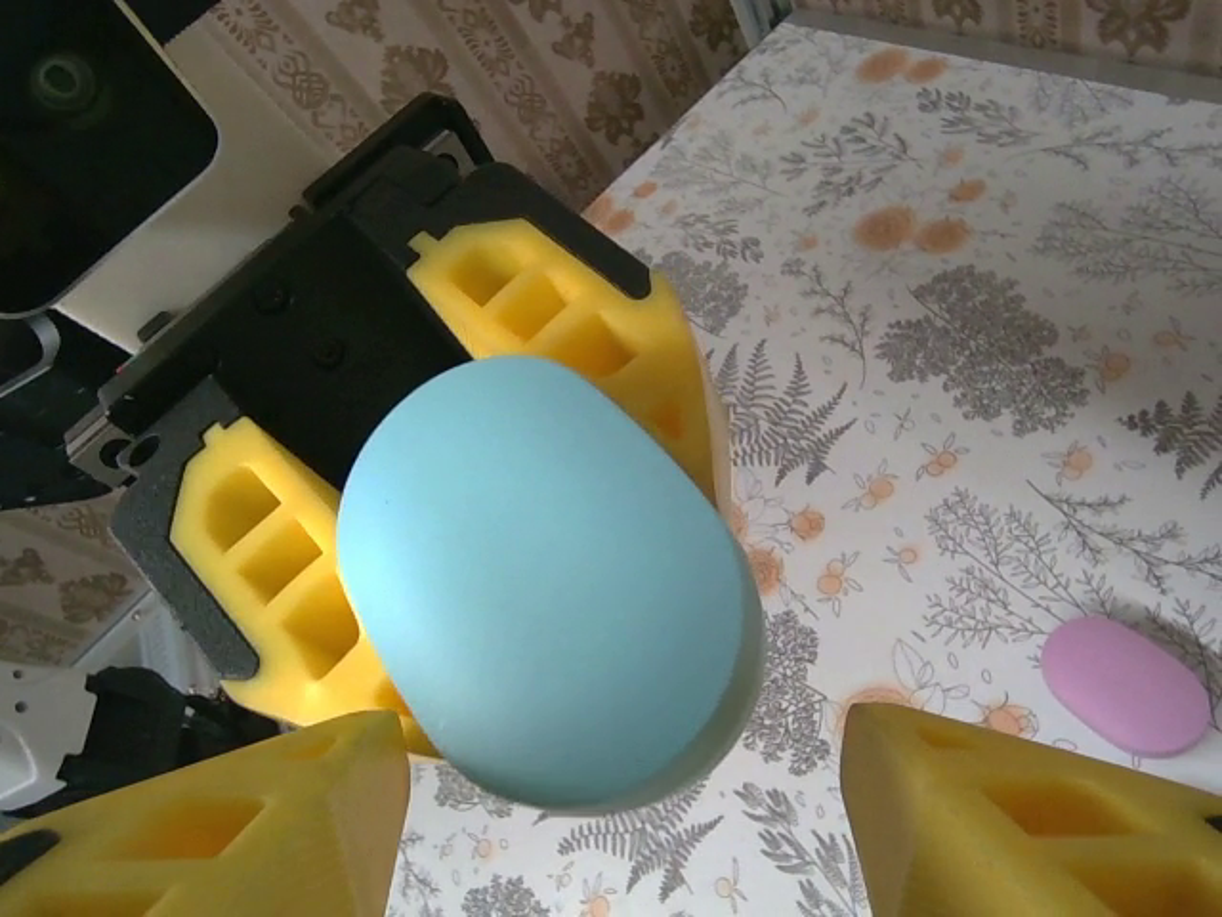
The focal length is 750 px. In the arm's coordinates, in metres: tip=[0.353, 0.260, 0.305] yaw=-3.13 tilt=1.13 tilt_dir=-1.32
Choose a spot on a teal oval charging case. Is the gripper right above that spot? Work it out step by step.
Teal oval charging case: pixel (554, 597)
Spot straight below the gripper: (626, 742)
Gap right in the image ≈ 0.004 m
Gap up in the image ≈ 0.008 m
Image right, in the arm's axes = (cos(yaw), sin(yaw)) = (cos(-3.13), sin(-3.13)) = (-1.000, -0.012)
Image up, in the arm's axes = (-sin(yaw), cos(yaw)) = (0.012, -1.000)
Move = gap right * image right + gap up * image up = 0.004 * (-1.000, -0.012) + 0.008 * (0.012, -1.000) = (-0.004, -0.008) m
Target = tip + move = (0.353, 0.260) + (-0.004, -0.008) = (0.349, 0.252) m
Distance to move = sqrt((-0.004)^2 + (-0.008)^2) = 0.009 m
Lined up (within 0.02 m)? 0.009 < 0.02, so yes
